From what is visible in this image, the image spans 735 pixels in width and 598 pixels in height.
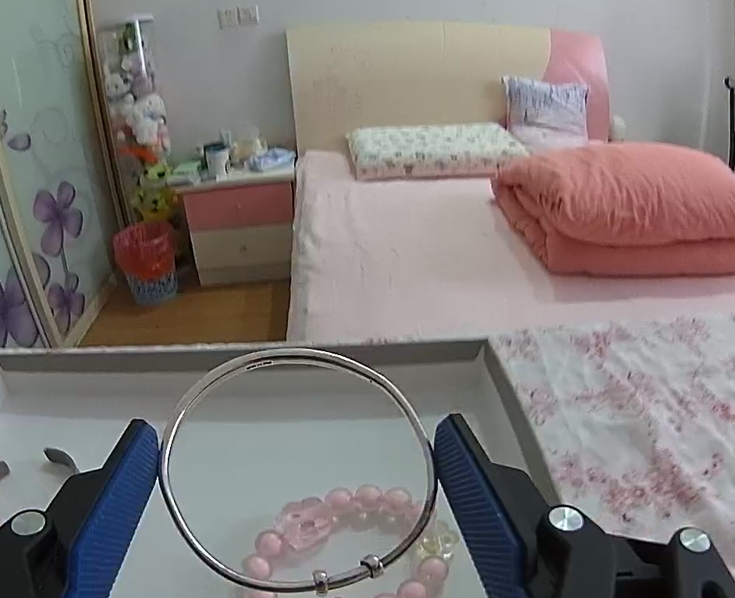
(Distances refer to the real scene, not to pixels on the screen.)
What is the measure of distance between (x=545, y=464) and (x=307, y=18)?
2.06 meters

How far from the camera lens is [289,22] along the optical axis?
5.863 ft

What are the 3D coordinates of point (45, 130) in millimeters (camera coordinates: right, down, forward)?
(-1144, -623, 1384)

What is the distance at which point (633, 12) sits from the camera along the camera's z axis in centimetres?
185.7

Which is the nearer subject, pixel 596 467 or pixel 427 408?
pixel 596 467

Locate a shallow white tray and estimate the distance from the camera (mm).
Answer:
(502, 395), 242 mm

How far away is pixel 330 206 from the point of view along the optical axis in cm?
145.9

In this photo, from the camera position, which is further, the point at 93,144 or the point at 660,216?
the point at 93,144

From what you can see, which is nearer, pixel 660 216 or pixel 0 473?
pixel 0 473

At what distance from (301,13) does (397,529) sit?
2.07 metres

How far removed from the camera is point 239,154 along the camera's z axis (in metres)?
1.88

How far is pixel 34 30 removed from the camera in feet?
4.05

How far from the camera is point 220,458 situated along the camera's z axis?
0.765 feet

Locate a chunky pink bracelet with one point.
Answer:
[339, 567]

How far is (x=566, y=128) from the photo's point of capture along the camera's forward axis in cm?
188.2

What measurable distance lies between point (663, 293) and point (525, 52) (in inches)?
54.93

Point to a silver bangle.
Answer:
(300, 360)

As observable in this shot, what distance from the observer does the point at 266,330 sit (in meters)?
1.67

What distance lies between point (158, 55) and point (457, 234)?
1.53 metres

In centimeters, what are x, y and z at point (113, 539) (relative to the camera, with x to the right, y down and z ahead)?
(-4.7, 4.7, 7.5)
